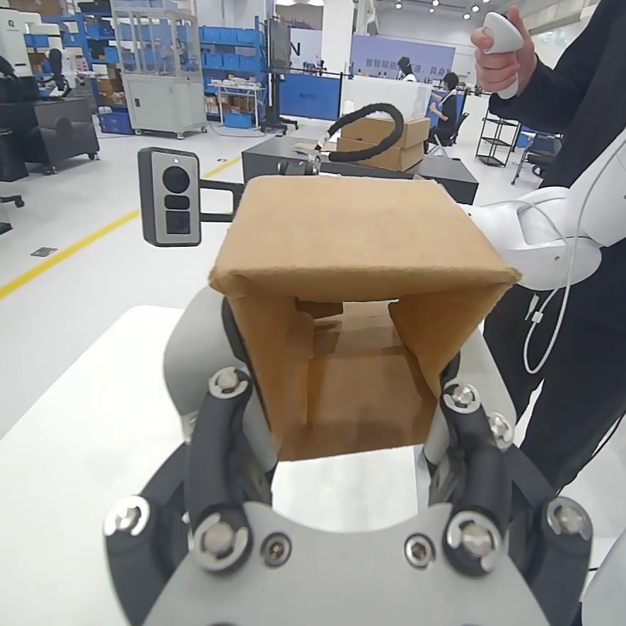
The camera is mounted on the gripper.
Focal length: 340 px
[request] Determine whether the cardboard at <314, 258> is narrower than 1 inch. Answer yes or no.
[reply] no
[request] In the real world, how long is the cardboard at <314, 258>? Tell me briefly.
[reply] It's about 3.8 inches long.
